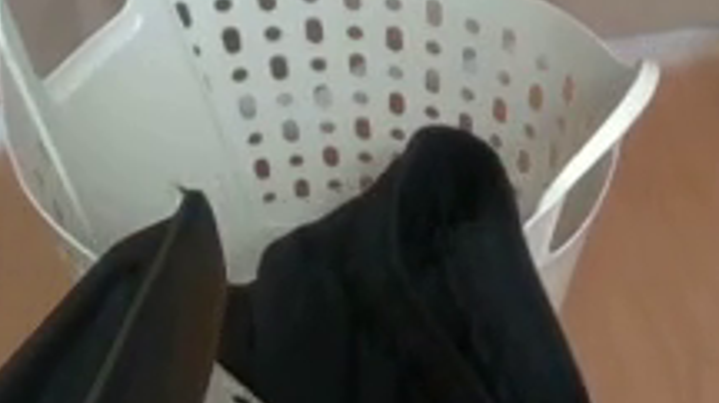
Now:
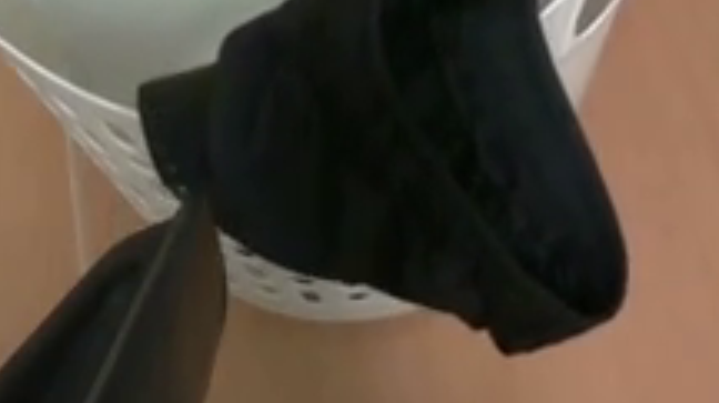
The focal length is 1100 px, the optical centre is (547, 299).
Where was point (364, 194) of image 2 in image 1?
[378, 367]
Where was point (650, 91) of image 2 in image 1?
[614, 334]
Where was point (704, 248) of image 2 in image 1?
out of view
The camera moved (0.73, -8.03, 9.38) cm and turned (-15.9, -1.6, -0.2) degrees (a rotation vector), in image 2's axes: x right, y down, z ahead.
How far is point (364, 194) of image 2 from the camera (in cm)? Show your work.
In image 1: (378, 367)
Lens distortion: small
Corrected for the turn = (378, 367) rotated by (15.9, 1.6, 0.2) degrees = (406, 58)
Parallax in y = 58 - 194 = -136 px
Pixels from centre = 58 - 299 = -241 px
Depth = (focal length · move down - pixels from centre · move ahead) / parallax = (1100 · (-8.03) - (-241) · 9.38) / (-136) = (-8833 - (-2260.58)) / (-136) = -6572.42 / (-136) = 48.3 cm
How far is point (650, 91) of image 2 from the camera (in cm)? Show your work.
In image 1: (614, 334)
Lens distortion: small
Corrected for the turn = (614, 334) rotated by (15.9, 1.6, 0.2) degrees = (648, 23)
Parallax in y = 23 - 91 = -68 px
Pixels from centre = 23 - 299 = -276 px
Depth = (focal length · move down - pixels from centre · move ahead) / parallax = (1100 · (-8.03) - (-276) · 9.38) / (-68) = (-8833 - (-2588.88)) / (-68) = -6244.12 / (-68) = 91.8 cm
